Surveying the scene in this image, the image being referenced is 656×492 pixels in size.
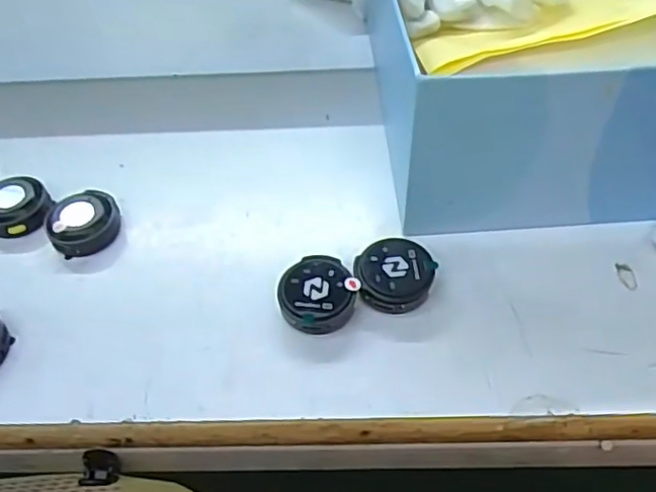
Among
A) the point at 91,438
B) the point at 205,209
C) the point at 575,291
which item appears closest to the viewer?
the point at 91,438

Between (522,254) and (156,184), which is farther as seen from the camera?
(156,184)

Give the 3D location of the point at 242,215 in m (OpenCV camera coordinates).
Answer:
(-0.038, -0.014, 0.278)

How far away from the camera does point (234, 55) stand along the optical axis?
0.358 meters

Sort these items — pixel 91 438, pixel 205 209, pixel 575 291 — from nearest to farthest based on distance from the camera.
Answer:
1. pixel 91 438
2. pixel 575 291
3. pixel 205 209

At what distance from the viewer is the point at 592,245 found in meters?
0.260

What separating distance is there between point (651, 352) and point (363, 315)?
0.354 ft

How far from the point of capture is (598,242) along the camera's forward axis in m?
0.260

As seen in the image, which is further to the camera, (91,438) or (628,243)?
(628,243)

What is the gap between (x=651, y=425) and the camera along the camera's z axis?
0.706 feet

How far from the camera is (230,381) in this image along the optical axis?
0.751 ft

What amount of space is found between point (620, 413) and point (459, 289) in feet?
0.235

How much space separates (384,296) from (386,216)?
52 mm

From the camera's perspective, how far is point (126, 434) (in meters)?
0.219

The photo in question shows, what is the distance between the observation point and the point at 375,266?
24.1 cm

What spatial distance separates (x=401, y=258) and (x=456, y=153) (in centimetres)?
4.5

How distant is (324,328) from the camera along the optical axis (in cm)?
23.2

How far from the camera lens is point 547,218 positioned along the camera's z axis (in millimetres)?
262

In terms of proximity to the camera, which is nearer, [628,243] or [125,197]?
[628,243]

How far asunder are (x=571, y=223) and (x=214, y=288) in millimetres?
153

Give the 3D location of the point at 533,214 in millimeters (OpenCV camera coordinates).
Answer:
(86, -13, 260)

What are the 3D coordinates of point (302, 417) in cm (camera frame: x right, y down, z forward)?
(-0.9, 6.0, 21.8)

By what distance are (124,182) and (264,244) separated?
0.255 ft
